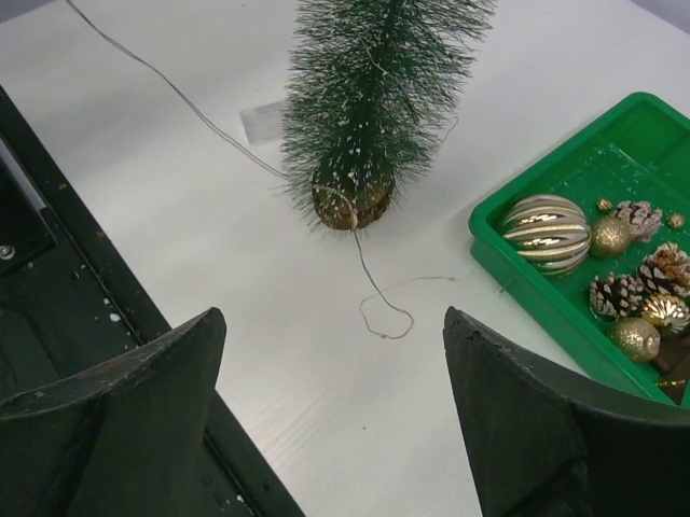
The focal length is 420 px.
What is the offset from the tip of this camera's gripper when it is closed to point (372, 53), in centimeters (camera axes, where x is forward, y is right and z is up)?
(11.0, 2.1, 14.9)

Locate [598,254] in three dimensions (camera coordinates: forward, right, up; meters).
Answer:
(0.379, 0.230, 0.007)

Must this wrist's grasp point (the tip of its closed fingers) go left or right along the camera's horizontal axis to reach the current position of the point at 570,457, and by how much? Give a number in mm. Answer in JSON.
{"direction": "right", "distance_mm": 41}

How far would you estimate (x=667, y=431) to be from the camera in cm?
4.9

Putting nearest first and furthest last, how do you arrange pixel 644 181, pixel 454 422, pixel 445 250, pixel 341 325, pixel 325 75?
pixel 325 75 < pixel 454 422 < pixel 341 325 < pixel 445 250 < pixel 644 181

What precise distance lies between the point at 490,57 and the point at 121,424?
0.558m

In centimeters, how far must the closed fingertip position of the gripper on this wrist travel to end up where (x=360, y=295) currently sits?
23.1

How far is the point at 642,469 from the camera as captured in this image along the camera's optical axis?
5.4 centimetres

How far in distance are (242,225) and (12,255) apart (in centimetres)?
20.6

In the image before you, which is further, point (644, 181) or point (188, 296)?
point (644, 181)

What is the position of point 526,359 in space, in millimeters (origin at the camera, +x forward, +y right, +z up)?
(100, 43, -23)

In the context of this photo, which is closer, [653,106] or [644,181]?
[653,106]

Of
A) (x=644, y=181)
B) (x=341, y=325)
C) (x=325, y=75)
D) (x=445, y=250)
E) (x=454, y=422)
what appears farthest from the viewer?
(x=644, y=181)

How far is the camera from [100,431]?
7.1cm

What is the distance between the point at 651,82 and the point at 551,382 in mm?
574

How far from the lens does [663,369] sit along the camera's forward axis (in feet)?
1.115

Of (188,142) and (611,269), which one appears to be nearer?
(611,269)

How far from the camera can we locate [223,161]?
0.438 metres

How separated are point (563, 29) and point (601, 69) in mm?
77

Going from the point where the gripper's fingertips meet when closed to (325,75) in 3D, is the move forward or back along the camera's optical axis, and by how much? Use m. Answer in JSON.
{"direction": "forward", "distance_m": 0.124}

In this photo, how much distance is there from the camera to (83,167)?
17.03 inches

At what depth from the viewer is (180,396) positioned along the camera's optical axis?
0.107 metres

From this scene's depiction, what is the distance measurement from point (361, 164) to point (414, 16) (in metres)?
0.100

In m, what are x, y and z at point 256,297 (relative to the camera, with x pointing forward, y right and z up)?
(0.377, -0.079, -0.032)

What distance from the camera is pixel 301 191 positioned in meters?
0.420

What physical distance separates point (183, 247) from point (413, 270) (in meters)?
0.216

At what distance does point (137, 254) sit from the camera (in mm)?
393
